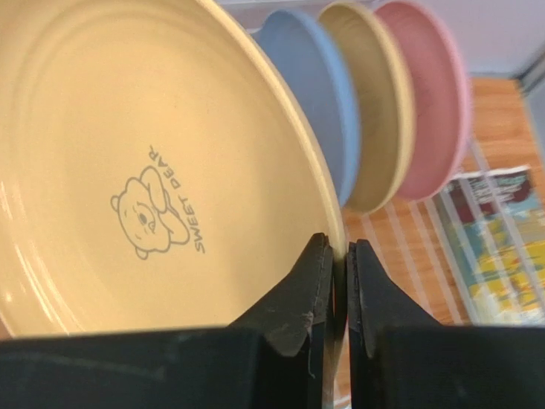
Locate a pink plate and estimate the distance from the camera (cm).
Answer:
(432, 95), 43.0 cm

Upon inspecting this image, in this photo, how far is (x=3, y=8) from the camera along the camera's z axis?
0.602 feet

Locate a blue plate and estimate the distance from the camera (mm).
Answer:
(315, 84), 382 mm

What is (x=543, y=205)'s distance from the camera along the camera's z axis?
0.58 metres

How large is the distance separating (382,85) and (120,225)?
0.28 metres

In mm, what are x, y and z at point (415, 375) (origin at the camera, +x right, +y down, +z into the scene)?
(10, 12, 32)

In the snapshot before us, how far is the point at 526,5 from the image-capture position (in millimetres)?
545

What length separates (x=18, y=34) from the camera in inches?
7.58

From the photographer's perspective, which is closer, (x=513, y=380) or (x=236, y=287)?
(x=513, y=380)

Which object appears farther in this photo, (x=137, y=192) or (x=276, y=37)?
(x=276, y=37)

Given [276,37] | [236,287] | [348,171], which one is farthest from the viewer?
[276,37]

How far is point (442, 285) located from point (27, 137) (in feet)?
1.43

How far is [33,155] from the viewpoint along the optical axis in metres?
0.22

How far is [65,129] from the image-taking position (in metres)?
0.21

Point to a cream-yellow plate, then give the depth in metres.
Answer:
[120,151], 0.201 metres

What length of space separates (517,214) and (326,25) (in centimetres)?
31.4

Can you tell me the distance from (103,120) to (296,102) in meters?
0.10

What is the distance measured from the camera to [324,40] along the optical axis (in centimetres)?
36.6

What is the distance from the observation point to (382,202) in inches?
16.92

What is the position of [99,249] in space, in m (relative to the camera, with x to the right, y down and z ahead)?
(-0.075, 0.020, 0.223)
